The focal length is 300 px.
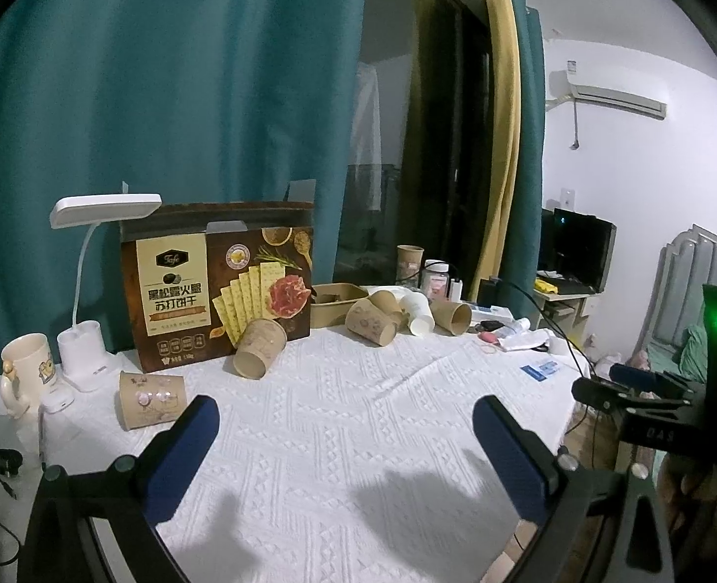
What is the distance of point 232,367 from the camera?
1.506ft

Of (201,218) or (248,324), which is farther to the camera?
(248,324)

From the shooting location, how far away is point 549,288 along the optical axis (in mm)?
1209

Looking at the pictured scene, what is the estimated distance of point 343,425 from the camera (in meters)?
0.364

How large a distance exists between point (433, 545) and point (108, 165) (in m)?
0.688

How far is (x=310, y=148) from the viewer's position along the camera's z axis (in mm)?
574

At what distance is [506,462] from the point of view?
0.078 metres

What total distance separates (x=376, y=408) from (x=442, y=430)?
3.86 inches

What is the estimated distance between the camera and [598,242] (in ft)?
4.690

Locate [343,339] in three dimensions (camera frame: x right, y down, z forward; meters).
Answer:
(-0.030, 0.096, 0.602)

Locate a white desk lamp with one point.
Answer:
(82, 352)

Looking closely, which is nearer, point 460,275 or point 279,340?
point 279,340

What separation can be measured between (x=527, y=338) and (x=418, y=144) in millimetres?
1079

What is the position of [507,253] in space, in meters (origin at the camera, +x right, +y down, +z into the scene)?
(0.634, -0.168, 1.172)

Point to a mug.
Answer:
(26,368)

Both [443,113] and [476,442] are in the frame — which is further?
[443,113]

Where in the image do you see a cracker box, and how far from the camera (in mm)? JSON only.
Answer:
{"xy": [218, 285], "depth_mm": 448}

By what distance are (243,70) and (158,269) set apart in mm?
428

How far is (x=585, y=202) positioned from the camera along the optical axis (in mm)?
1642

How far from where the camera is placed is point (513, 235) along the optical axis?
1140 millimetres
